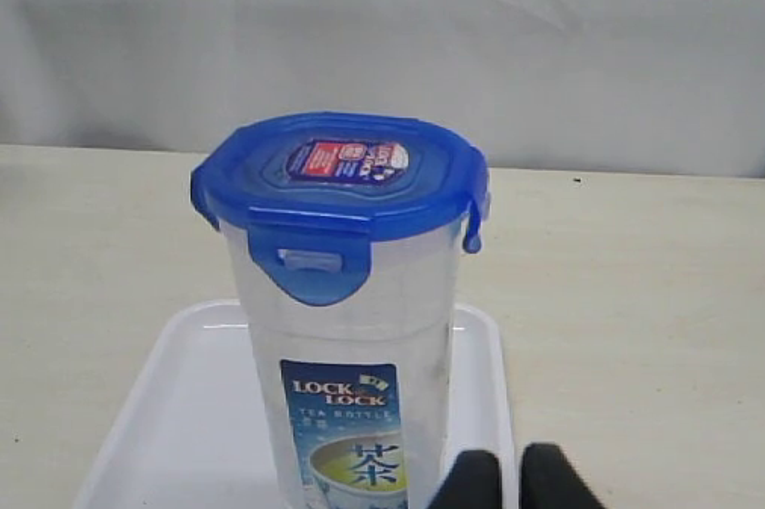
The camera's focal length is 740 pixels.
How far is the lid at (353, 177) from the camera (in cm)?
21.1
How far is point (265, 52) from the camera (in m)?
0.623
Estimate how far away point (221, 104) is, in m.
0.652
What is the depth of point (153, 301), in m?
0.473
